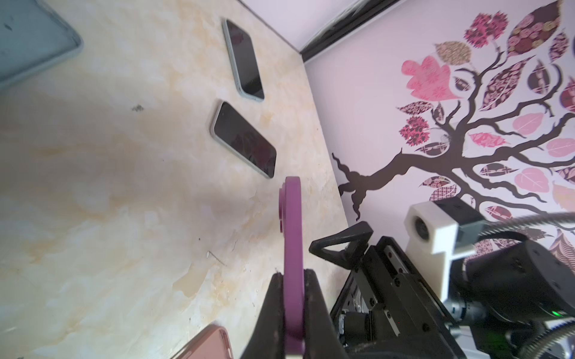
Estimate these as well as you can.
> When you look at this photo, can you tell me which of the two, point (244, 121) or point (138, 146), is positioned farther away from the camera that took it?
point (244, 121)
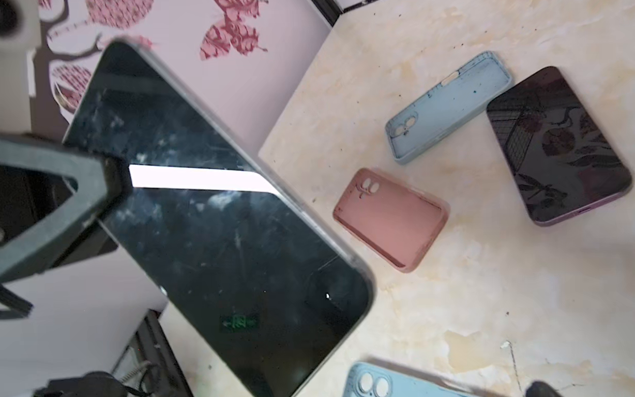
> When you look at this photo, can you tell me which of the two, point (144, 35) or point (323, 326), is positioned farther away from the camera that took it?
point (144, 35)
